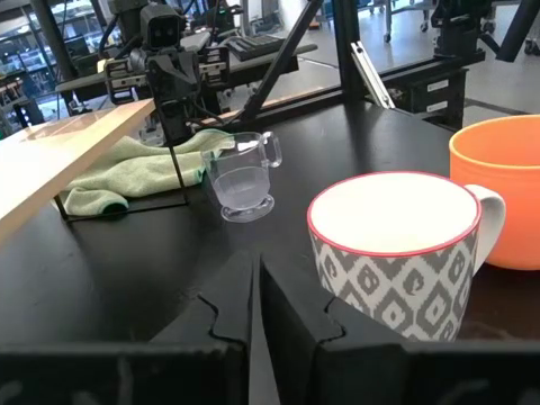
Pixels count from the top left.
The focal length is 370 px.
Measured at the fingertips, my distance to the cup seen at (x=405, y=228) is 10 centimetres.
Distance from the claw tips to the orange mug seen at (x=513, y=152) is estimated at 28 centimetres.
In this image, the handle seen at (x=491, y=198) sits on the gripper's right.
To be level with the handle seen at (x=491, y=198), the gripper must still advance 9 centimetres.
